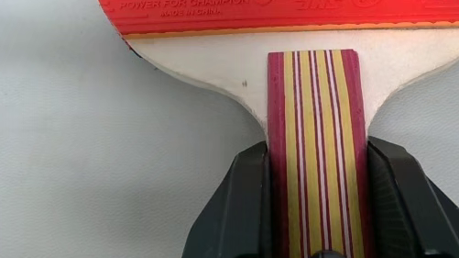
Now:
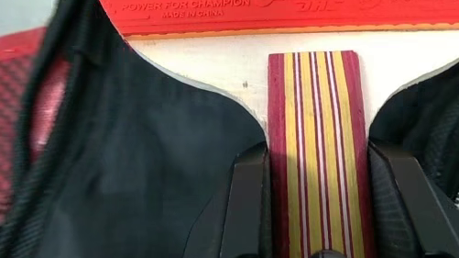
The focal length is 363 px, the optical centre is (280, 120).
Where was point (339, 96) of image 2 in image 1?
moved
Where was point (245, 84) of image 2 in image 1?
moved
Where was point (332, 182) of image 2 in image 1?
moved
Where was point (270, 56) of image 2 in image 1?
moved
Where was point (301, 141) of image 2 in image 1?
moved
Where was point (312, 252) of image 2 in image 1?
moved
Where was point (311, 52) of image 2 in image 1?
moved
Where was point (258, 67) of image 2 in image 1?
moved
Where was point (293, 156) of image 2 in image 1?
moved
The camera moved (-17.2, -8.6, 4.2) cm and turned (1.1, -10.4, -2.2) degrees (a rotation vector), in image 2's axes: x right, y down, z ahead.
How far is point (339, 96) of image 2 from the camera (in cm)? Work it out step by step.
In image 1: it moved, so can't triangulate
Depth by eye ~ 9.5 cm
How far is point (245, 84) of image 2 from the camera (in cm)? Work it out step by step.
In image 1: it moved, so can't triangulate
Depth by eye ~ 10.6 cm
